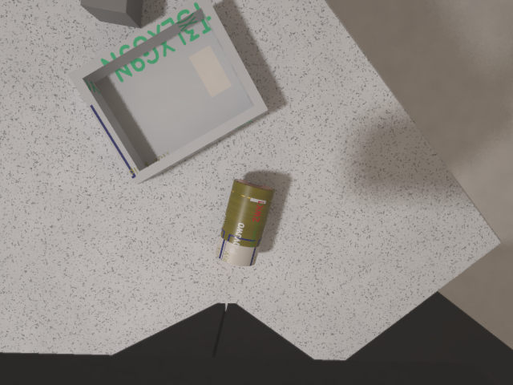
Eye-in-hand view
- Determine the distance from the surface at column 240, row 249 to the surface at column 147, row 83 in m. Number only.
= 0.145
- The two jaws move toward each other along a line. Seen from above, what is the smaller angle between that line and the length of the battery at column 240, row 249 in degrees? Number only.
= 76
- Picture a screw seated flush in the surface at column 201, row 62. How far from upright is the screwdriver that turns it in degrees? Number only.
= 0
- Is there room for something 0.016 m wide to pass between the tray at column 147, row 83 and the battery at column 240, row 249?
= yes
